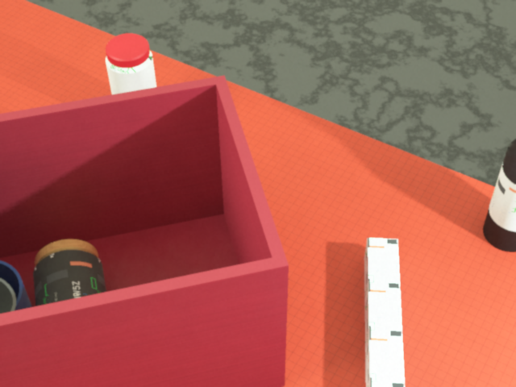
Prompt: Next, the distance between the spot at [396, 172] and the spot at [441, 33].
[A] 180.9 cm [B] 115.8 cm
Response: [A]

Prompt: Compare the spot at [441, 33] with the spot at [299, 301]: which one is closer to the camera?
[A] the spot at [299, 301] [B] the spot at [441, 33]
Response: [A]

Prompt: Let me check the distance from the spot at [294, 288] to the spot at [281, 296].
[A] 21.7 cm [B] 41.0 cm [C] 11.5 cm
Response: [A]

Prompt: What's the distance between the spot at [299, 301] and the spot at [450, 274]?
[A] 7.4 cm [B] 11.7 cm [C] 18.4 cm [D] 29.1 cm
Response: [C]

